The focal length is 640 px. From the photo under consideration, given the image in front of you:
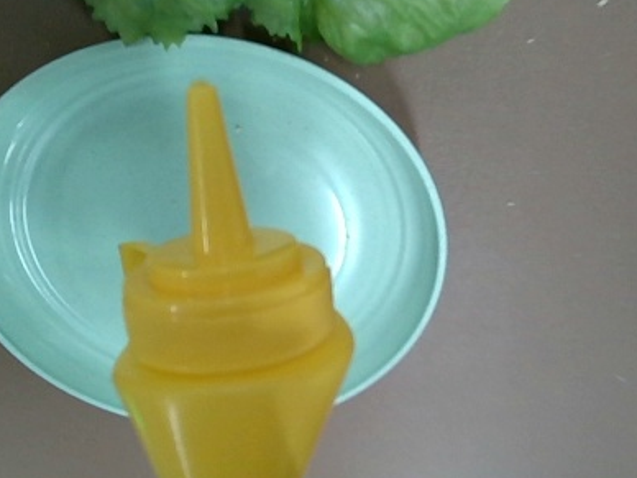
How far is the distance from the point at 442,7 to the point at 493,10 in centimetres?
1.7

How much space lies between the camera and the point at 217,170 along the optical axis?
131mm

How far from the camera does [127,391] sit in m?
0.115

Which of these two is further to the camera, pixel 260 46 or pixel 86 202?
pixel 86 202

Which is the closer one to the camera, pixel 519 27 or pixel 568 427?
pixel 519 27

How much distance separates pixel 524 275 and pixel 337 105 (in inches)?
5.27

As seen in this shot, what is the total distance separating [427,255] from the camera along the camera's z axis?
0.270 m

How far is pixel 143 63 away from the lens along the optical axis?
0.720ft

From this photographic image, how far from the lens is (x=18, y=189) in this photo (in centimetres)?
25.5

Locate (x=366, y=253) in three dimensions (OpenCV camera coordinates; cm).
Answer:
(2.2, 0.7, 28.8)

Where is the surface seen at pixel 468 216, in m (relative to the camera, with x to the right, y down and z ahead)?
(0.067, -0.010, 0.285)

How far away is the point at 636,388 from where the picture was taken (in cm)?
36.0

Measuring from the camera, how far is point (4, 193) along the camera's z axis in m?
0.252

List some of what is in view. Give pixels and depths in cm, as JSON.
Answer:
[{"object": "bottle", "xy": [227, 390], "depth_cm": 11.1}]

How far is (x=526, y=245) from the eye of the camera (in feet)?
0.971

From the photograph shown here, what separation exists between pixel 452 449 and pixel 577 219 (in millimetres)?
172

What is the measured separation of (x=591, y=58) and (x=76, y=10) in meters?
0.189
